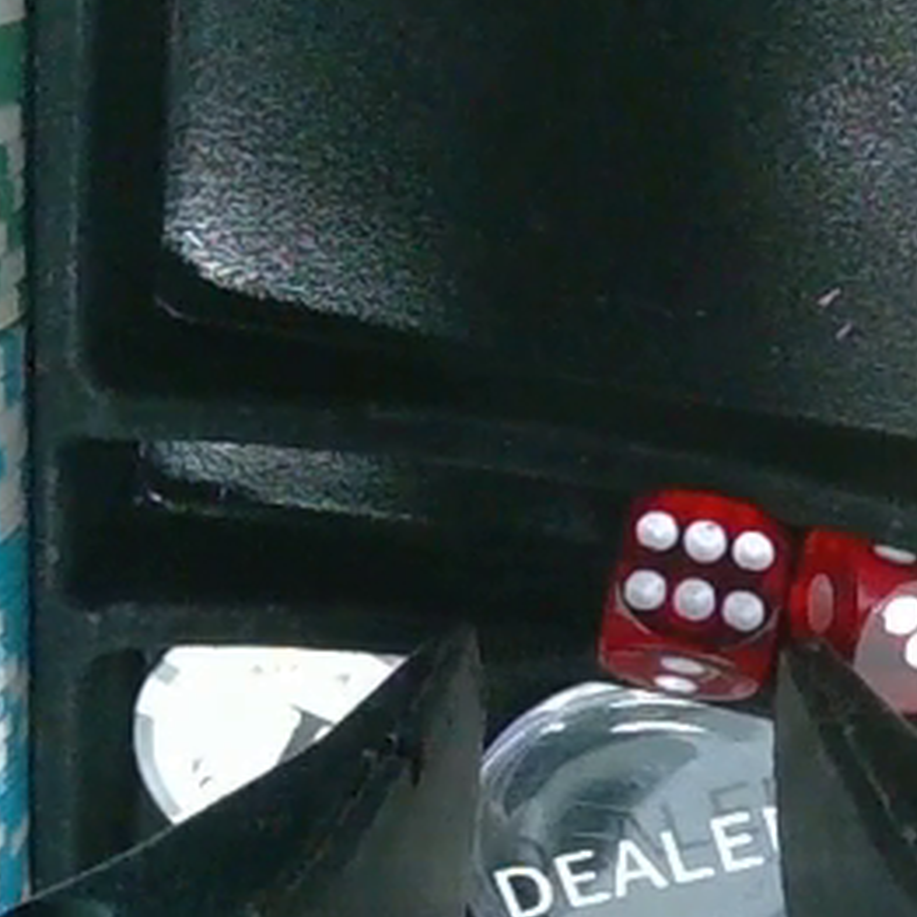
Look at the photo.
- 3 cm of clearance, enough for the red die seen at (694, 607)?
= yes
